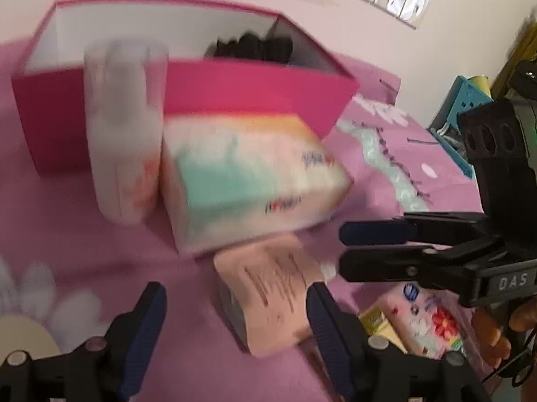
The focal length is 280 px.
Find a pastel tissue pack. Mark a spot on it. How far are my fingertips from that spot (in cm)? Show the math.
Where the fingertips would meet: at (234, 291), depth ≈ 13.1 cm
Pastel tissue pack: at (246, 172), depth ≈ 16.2 cm
Ahead = object depth − fingertip depth = 16.2 − 13.1 = 3.1 cm
Right of the fingertips ≈ 0.7 cm
Down from the fingertips ≈ -6.1 cm
Distance = √(ahead² + right² + down²) = √(3.1² + 0.7² + (-6.1)²) = 6.9 cm
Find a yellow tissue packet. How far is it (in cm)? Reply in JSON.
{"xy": [375, 319], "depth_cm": 15.9}
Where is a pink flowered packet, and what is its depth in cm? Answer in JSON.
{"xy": [426, 319], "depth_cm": 15.8}
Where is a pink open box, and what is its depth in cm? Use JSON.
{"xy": [246, 80], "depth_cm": 19.0}
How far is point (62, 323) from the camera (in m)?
0.13
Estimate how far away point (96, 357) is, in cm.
6.4
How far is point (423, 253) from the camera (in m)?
0.12
